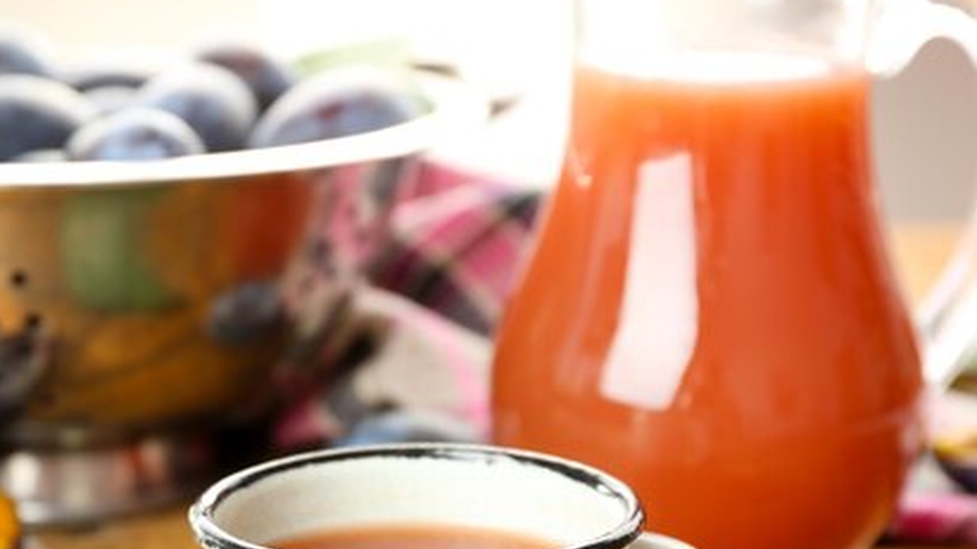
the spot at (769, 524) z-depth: 71.6cm
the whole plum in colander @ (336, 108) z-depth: 79.0cm
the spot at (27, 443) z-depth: 82.2cm
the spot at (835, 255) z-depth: 71.3cm
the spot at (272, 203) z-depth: 77.6cm
